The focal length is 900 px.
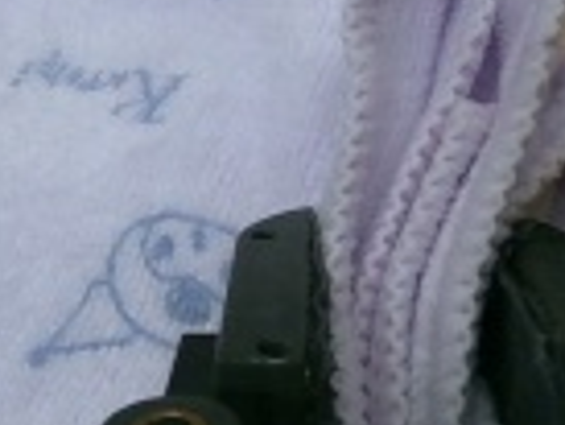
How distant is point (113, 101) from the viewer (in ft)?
0.403

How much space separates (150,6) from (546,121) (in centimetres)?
6.4

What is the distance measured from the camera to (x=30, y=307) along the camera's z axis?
108 mm

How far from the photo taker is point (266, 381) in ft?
0.227

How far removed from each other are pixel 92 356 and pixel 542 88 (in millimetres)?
56

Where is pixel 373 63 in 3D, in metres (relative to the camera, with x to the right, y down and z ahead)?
(0.010, -0.016, 0.096)

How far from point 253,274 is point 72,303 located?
3.5cm

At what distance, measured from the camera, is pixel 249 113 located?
0.110 meters

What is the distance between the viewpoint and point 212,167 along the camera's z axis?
0.112 metres

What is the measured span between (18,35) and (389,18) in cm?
6.3

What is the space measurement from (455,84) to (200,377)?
0.127 ft

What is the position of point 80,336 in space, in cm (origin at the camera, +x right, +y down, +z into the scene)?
(-2.3, 1.4, 10.4)

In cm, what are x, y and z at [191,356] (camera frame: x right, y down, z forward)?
(-0.8, 1.3, 8.0)

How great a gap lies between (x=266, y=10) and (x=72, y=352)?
53 mm

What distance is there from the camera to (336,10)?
101 millimetres

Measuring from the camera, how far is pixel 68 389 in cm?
9.9

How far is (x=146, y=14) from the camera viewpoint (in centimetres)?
13.0

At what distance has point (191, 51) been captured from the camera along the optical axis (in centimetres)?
12.4
